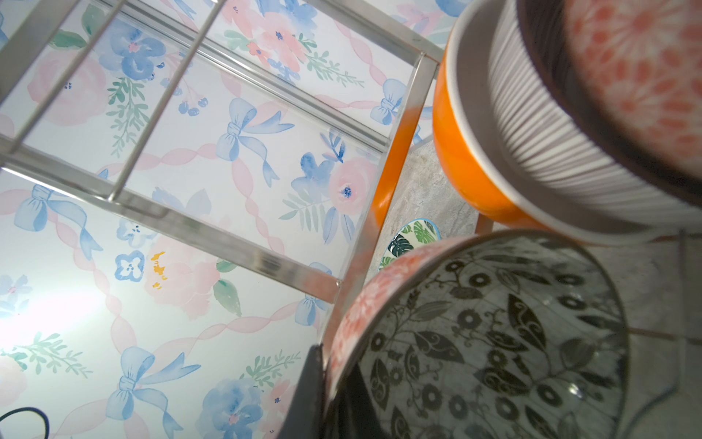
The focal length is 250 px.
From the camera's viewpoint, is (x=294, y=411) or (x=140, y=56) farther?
(x=140, y=56)

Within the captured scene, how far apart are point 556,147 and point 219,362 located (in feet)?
2.145

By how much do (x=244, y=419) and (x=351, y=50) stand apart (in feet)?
2.441

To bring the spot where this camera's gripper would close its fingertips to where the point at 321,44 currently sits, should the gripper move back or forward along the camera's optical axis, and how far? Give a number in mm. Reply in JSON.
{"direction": "forward", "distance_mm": 333}

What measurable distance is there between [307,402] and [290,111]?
2.042 feet

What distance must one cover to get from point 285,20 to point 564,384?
52.0 cm

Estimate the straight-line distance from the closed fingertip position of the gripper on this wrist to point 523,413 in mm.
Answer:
92

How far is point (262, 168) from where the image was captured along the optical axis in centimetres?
58.6

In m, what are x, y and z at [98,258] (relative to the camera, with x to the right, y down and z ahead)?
(-0.473, 0.073, 0.500)

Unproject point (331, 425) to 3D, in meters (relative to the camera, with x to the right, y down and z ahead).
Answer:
(0.000, 0.047, 0.059)

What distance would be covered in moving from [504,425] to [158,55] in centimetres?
77.2

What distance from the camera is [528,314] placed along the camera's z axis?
0.106m

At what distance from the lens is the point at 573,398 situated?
101 mm

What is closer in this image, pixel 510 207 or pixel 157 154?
pixel 510 207

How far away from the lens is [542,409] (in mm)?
105

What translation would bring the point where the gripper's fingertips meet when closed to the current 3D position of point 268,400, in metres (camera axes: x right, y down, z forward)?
(-0.145, 0.342, 0.476)

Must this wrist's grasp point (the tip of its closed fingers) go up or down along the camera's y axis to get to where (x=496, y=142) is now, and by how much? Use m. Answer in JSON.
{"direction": "up", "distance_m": 0.076}

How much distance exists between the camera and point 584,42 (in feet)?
0.202

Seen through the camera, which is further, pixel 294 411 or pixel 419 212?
pixel 419 212

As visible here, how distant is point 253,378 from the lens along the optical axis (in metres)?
0.564

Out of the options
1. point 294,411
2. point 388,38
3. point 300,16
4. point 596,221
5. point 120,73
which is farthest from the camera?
point 120,73

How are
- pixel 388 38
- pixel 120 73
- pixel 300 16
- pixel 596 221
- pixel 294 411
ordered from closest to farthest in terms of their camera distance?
pixel 294 411
pixel 596 221
pixel 388 38
pixel 300 16
pixel 120 73

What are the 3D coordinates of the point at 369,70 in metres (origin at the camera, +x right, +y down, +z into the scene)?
(0.067, -0.247, 0.436)

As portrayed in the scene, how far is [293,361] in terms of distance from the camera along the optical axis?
0.583m

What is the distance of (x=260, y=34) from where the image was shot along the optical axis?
0.470 meters

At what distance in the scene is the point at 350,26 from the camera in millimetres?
159

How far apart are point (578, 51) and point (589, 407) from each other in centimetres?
12.3
